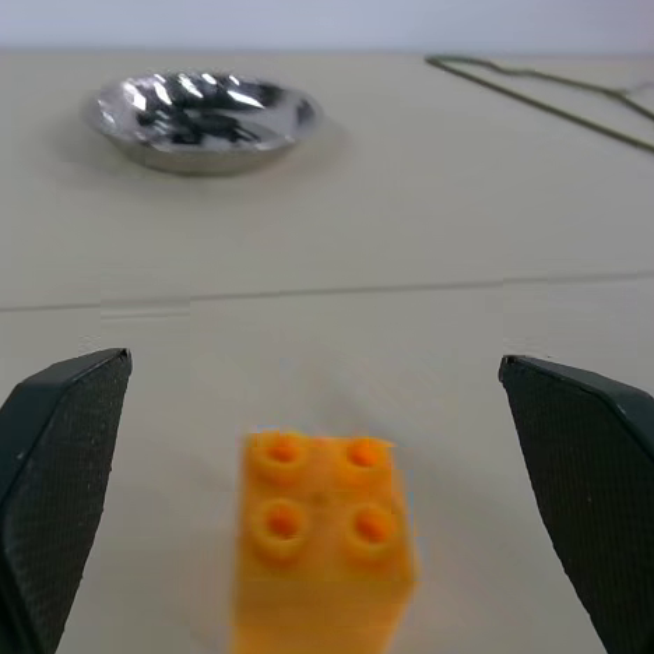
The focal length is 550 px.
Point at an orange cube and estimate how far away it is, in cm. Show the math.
Position in the image: (322, 561)
Edge pixels: (238, 545), (414, 558)
Span in the image = sqrt((414 - 238)^2 + (558 - 545)^2) = 176 px
Actual span: about 3.5 cm
Depth = focal length * actual span / span in the image = 550 * 3.5 / 176 = 10.9 cm
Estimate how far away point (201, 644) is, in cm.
11.1
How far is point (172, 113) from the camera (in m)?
0.39
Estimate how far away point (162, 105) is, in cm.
39.9
